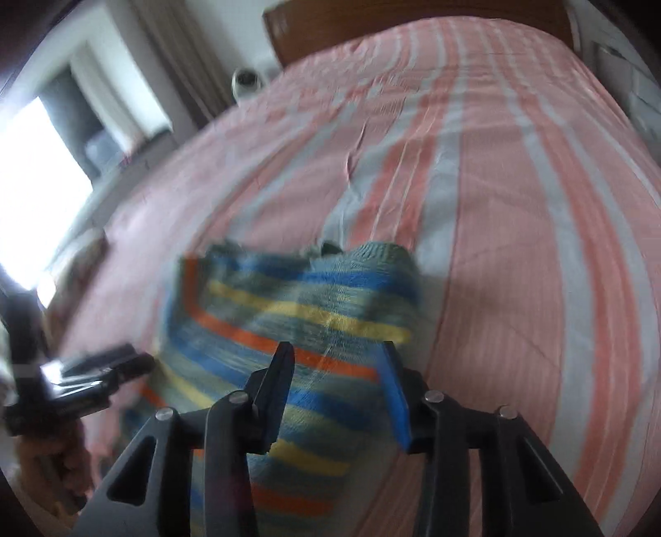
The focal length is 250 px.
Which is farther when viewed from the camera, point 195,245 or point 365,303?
point 195,245

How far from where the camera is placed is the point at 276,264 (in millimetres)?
180

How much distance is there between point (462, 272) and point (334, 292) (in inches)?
3.26

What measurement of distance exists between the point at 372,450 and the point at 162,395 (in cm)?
16.2

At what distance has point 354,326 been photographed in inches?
5.12

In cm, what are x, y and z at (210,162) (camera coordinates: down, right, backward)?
(-25.6, -26.4, -44.8)

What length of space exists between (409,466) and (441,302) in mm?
95

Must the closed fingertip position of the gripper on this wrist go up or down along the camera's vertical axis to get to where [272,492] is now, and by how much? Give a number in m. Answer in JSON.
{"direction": "down", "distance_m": 0.067}

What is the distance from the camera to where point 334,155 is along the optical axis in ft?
0.941

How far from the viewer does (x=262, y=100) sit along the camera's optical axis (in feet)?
2.474

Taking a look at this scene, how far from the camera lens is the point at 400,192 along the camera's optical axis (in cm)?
21.1

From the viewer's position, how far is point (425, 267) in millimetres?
161

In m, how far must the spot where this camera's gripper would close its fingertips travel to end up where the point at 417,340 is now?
0.045

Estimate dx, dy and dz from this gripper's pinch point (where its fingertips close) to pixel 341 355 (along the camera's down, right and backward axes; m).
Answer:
(0.000, 0.002, 0.003)

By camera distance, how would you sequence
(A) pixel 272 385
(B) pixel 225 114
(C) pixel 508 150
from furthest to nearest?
(B) pixel 225 114 → (C) pixel 508 150 → (A) pixel 272 385

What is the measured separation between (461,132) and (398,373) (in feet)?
1.006

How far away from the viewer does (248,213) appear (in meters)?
0.263

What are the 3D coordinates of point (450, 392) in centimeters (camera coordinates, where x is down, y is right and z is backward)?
(5.5, 5.9, -11.2)

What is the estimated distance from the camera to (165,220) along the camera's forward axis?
349 mm

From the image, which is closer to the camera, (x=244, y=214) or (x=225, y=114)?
(x=244, y=214)

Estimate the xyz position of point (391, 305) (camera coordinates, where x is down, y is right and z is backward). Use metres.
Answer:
(0.011, 0.030, -0.131)

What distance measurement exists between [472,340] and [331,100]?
22.39 inches

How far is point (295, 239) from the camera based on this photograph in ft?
0.701

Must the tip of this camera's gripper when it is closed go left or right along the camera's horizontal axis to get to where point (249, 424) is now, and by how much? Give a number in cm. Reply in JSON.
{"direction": "left", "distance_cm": 2.7}

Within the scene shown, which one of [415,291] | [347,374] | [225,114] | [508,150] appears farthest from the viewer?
[225,114]

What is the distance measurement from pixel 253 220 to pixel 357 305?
16.9 centimetres

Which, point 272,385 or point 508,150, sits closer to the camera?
point 272,385
